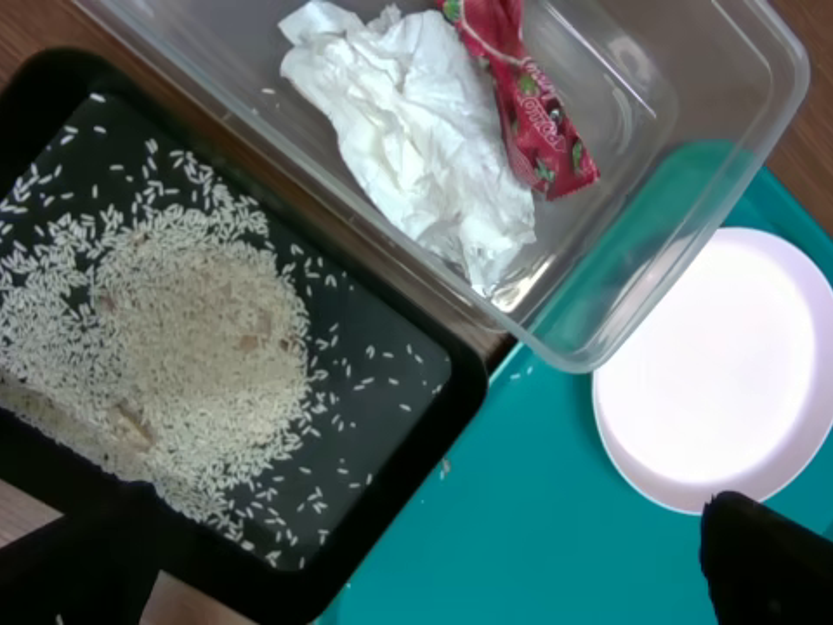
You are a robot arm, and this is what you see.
- remaining stroke from the jaw tips to the crumpled napkin located at <400, 131>: 232 mm
- remaining stroke from the jaw tips to the black tray located at <400, 445>: 202 mm
- remaining stroke from the jaw tips to the plate located at <728, 372>: 253 mm
- remaining stroke from the jaw tips to the red wrapper located at <524, 106>: 228 mm
- left/right shift for the red wrapper located at <524, 106>: right by 45 mm
